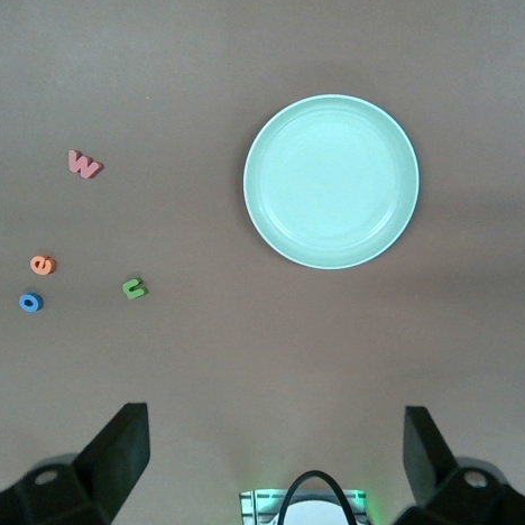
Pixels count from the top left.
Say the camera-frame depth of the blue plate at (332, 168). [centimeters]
I'd say 51 cm.
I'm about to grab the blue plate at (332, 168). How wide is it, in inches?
Somewhere near 8 in.
